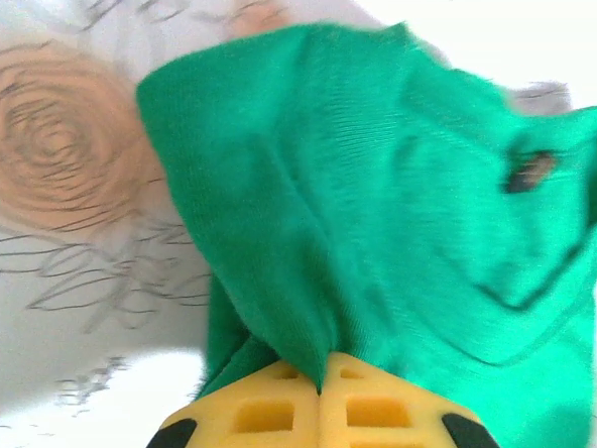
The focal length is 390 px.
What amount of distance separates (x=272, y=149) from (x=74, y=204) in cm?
4.8

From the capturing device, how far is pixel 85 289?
3.60 inches

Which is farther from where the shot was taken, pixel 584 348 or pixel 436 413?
pixel 584 348

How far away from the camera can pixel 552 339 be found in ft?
0.56

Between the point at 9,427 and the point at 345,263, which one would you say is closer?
the point at 9,427

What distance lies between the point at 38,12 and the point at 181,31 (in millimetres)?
29

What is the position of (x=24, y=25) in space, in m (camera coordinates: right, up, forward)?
(-0.055, 0.040, 0.080)

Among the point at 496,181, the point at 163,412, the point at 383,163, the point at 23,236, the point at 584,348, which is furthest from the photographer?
the point at 584,348

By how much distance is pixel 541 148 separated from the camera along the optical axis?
0.534 feet

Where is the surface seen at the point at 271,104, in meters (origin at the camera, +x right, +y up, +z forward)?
(-0.007, 0.032, 0.104)

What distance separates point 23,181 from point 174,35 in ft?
0.15

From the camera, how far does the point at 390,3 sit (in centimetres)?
12.9

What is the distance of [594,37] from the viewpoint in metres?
0.20

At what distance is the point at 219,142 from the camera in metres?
0.10

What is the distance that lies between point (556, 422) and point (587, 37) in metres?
0.20

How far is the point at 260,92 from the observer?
0.10 m

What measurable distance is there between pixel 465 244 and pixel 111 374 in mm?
122

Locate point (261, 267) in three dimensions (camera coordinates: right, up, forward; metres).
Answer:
(-0.009, -0.010, 0.092)

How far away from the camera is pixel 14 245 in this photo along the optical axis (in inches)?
3.29

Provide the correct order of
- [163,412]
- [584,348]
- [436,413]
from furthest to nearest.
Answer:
[584,348]
[163,412]
[436,413]

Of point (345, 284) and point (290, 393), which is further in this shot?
point (345, 284)

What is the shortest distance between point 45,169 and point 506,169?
155 mm

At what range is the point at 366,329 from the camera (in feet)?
0.37
